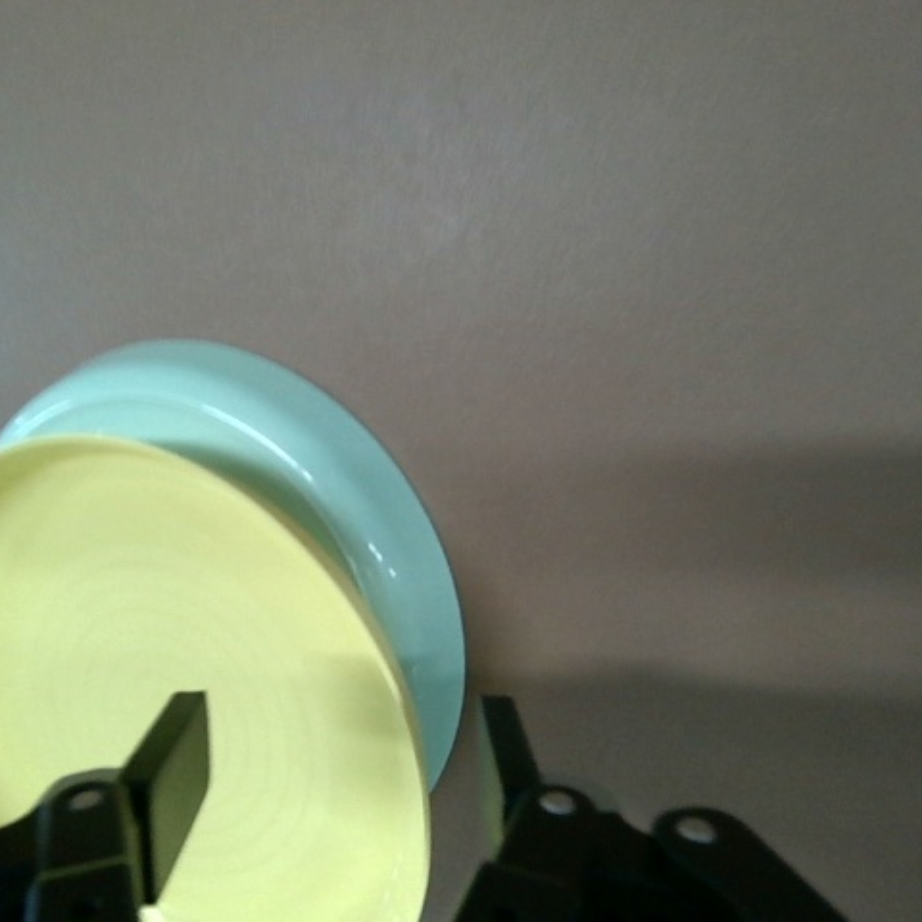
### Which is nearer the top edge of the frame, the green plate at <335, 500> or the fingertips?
The green plate at <335, 500> is closer to the top edge than the fingertips.

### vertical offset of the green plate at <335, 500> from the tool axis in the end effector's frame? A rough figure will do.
It's 4 centimeters up.

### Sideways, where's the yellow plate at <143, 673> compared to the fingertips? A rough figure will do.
It's 7 centimeters to the left.

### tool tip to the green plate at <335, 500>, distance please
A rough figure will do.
Approximately 7 centimeters.

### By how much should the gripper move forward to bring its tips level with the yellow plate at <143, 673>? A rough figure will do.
I'd say 7 centimeters.

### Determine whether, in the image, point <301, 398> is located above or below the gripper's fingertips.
In the image, point <301, 398> is above the gripper's fingertips.

